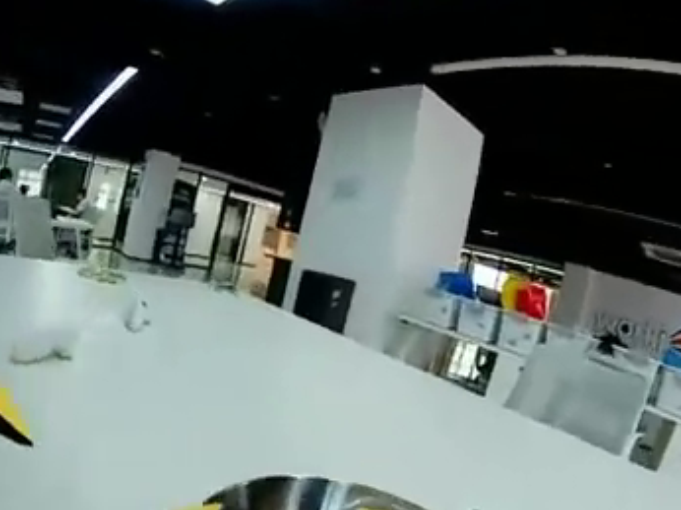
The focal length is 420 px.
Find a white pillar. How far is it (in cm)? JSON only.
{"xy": [394, 213], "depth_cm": 283.4}
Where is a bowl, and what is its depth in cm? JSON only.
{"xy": [325, 493], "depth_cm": 29.0}
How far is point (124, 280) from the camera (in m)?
1.485
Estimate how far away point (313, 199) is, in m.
3.515
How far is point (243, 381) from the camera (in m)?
0.768
